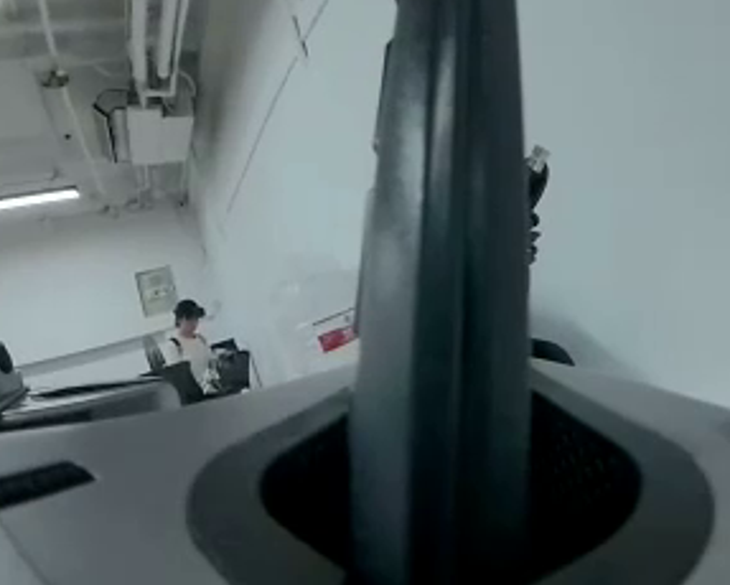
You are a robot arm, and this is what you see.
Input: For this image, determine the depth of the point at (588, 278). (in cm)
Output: Somewhere near 59.1 cm.
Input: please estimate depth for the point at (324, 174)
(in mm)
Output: Its depth is about 1347 mm.
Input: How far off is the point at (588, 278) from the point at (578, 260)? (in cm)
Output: My estimate is 3.6 cm.
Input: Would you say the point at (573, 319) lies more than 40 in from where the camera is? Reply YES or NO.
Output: NO
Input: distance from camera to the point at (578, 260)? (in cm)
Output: The camera is 59.8 cm from the point at (578, 260).
